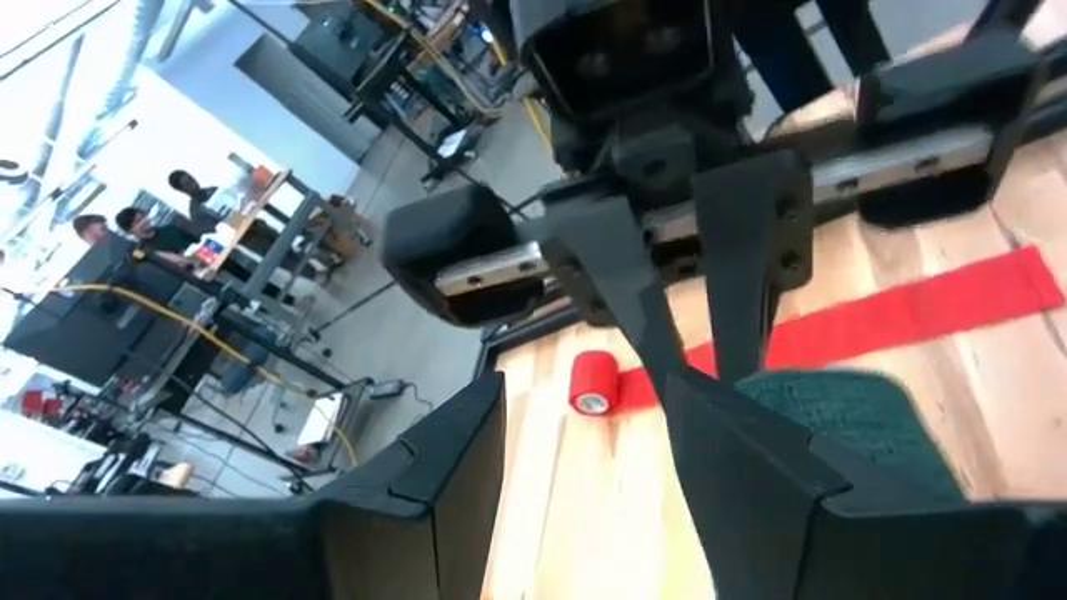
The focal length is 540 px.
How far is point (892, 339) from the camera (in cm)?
38.5
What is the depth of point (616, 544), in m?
0.447
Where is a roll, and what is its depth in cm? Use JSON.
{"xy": [594, 372], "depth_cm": 52.5}
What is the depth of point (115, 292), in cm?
215.0
